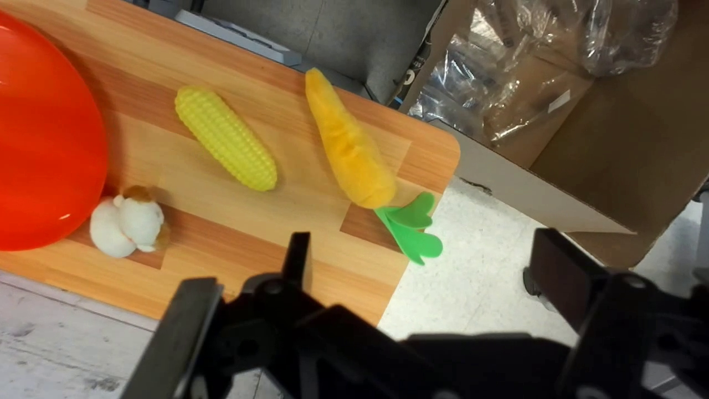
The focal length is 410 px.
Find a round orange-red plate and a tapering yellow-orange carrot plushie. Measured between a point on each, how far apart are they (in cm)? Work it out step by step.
Round orange-red plate: pixel (52, 133), depth ≈ 30.8 cm
Tapering yellow-orange carrot plushie: pixel (365, 178), depth ≈ 28.8 cm
Gap in the image plane ≈ 23.9 cm
Depth gap = 30.8 - 28.8 = 2.0 cm
Straight-line distance = √(gap in the image plane² + depth gap²) = √(23.9² + 2.0²) = 24.0 cm
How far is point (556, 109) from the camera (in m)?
0.84
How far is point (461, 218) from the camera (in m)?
0.89
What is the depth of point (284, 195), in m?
0.32
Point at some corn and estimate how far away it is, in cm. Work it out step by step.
Position in the image: (210, 119)
Opposite edges: (181, 88), (273, 188)
Apparent size = √((273 - 181)² + (188 - 88)²) = 136 px
Physical size ≈ 9.2 cm
Distance from the camera = focal length · physical size / apparent size = 410 · 9.2 / 136 = 27.7 cm
